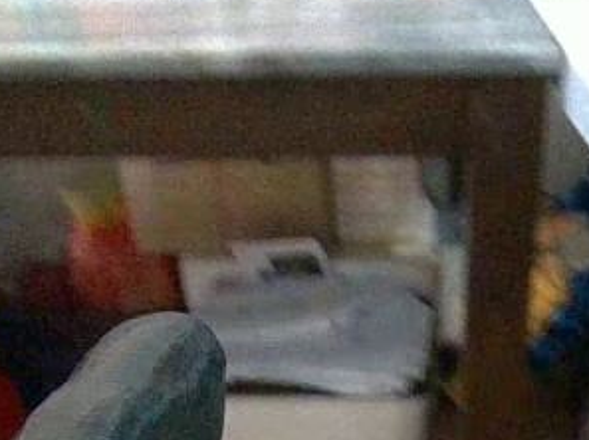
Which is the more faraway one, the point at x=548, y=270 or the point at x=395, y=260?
the point at x=395, y=260
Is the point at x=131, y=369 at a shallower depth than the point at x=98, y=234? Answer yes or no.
yes
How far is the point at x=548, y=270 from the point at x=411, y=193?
303 mm
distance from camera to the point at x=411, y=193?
1215 mm
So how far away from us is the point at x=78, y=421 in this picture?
75 mm
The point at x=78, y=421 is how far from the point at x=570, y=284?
941 mm
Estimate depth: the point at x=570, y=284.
945 mm
